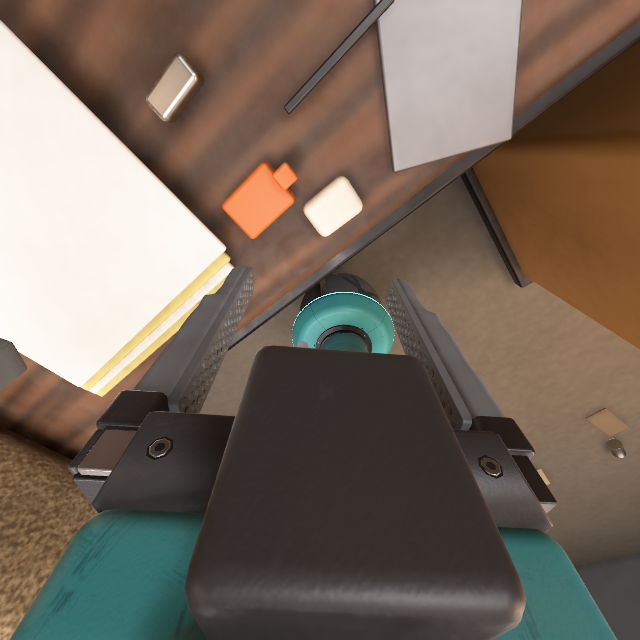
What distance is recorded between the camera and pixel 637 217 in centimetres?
48.6

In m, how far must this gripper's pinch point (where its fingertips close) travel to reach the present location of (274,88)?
0.232

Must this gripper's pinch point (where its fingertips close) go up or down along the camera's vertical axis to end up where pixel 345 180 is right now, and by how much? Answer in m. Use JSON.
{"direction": "up", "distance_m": 0.128}

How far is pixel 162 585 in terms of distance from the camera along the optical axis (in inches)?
1.50

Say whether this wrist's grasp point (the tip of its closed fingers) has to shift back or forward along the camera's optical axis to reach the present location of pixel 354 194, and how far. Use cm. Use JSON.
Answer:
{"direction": "forward", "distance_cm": 13.7}

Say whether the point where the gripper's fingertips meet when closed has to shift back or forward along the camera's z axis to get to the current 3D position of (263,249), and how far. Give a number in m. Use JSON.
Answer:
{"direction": "forward", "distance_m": 0.186}

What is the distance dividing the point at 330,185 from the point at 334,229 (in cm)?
4.6

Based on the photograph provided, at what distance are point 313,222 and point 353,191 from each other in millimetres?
55

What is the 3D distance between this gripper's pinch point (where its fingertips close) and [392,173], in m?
0.212

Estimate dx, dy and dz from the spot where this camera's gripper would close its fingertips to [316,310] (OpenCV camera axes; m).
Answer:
(-0.012, -0.010, 0.741)

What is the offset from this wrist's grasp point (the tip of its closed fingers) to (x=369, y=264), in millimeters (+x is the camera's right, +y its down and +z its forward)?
(215, -221, 1047)

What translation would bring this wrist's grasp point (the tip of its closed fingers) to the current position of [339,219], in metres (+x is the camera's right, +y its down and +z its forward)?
(0.021, -0.093, 0.148)

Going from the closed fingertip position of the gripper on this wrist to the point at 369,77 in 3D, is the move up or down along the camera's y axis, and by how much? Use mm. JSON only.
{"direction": "up", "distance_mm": 209}

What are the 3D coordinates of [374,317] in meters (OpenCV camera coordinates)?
(0.176, -0.008, 0.900)

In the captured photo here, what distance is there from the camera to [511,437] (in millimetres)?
75

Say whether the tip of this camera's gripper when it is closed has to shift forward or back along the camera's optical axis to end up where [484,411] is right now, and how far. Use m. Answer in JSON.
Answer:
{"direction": "back", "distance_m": 0.084}

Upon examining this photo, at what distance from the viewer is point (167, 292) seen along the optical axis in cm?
35.2

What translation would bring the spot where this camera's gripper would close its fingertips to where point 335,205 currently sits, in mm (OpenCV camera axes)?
(16, -106, 141)

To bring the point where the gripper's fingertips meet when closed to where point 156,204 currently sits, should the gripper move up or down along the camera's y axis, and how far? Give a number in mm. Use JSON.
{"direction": "up", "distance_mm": 102}

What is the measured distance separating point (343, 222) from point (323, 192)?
0.128 ft
